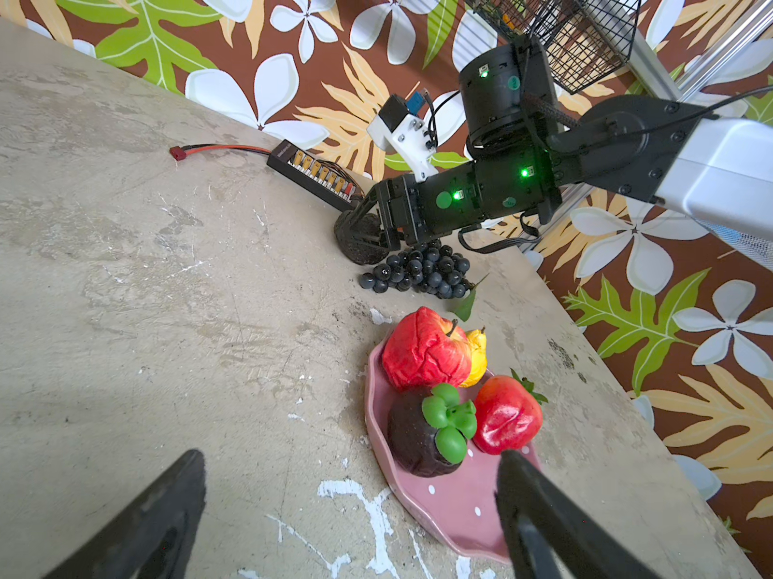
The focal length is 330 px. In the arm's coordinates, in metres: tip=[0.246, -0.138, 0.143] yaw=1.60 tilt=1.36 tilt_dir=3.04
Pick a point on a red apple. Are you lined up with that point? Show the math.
Red apple: pixel (426, 354)
Where the gripper would land if it went straight down: (225, 567)
Gap right in the picture: about 0.110 m
Gap up in the picture: about 0.127 m
Picture right, in the arm's axes = (cos(yaw), sin(yaw)) = (cos(1.60), sin(1.60)) = (-0.029, 1.000)
Picture up, in the arm's axes = (-sin(yaw), cos(yaw)) = (-1.000, -0.029)
Move = gap right * picture right + gap up * picture up = 0.110 * (-0.029, 1.000) + 0.127 * (-1.000, -0.029) = (-0.130, 0.106) m
Target = tip + move = (0.246, -0.138) + (-0.130, 0.106) = (0.116, -0.032) m
Length of the move = sqrt((-0.130)^2 + 0.106^2) = 0.168 m
Lined up (within 0.02 m)? 0.168 >= 0.02, so no
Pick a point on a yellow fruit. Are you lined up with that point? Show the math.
Yellow fruit: pixel (477, 336)
Where the gripper would land if it went straight down: (225, 567)
Gap right in the picture: about 0.177 m
Gap up in the picture: about 0.169 m
Picture right, in the arm's axes = (cos(yaw), sin(yaw)) = (cos(1.60), sin(1.60)) = (-0.029, 1.000)
Picture up, in the arm's axes = (-sin(yaw), cos(yaw)) = (-1.000, -0.029)
Move = gap right * picture right + gap up * picture up = 0.177 * (-0.029, 1.000) + 0.169 * (-1.000, -0.029) = (-0.174, 0.172) m
Target = tip + move = (0.246, -0.138) + (-0.174, 0.172) = (0.072, 0.034) m
Length of the move = sqrt((-0.174)^2 + 0.172^2) = 0.245 m
Lined up (within 0.02 m)? 0.245 >= 0.02, so no
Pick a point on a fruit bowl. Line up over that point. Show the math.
Fruit bowl: pixel (451, 501)
Where the gripper would land if it went straight down: (225, 567)
Gap right in the picture: about 0.163 m
Gap up in the picture: about 0.050 m
Picture right, in the arm's axes = (cos(yaw), sin(yaw)) = (cos(1.60), sin(1.60)) = (-0.029, 1.000)
Picture up, in the arm's axes = (-sin(yaw), cos(yaw)) = (-1.000, -0.029)
Move = gap right * picture right + gap up * picture up = 0.163 * (-0.029, 1.000) + 0.050 * (-1.000, -0.029) = (-0.055, 0.162) m
Target = tip + move = (0.246, -0.138) + (-0.055, 0.162) = (0.191, 0.024) m
Length of the move = sqrt((-0.055)^2 + 0.162^2) = 0.171 m
Already lined up (within 0.02 m)? 0.171 >= 0.02, so no
